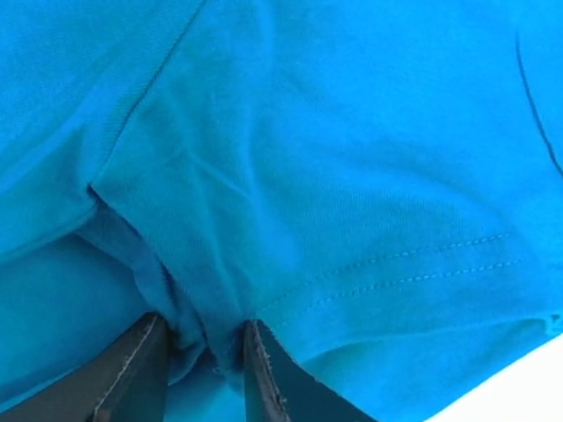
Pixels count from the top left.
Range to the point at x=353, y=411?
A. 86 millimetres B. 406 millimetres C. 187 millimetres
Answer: A.
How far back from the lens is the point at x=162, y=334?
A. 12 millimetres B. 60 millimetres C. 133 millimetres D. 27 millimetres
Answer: C.
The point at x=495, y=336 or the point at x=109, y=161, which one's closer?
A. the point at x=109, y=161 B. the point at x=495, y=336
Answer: A.
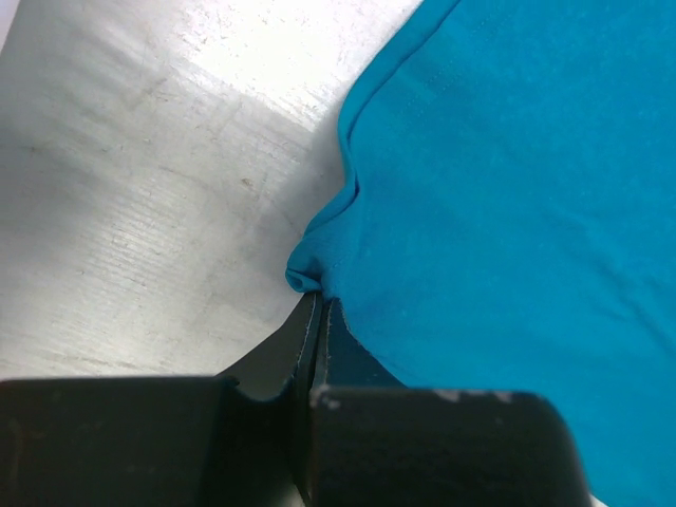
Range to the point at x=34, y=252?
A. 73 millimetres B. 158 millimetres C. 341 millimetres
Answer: B.
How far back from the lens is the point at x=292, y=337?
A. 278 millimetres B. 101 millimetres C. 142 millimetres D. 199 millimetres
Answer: B.
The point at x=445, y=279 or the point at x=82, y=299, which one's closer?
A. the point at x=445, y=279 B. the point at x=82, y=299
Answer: B.
